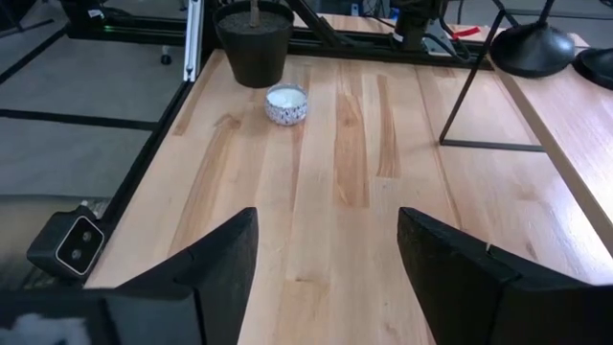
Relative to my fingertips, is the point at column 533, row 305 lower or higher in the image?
Lower.
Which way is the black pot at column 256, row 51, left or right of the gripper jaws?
Left.
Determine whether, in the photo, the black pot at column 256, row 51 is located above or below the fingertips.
Above.
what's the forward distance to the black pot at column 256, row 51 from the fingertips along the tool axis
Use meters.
0.382 m.
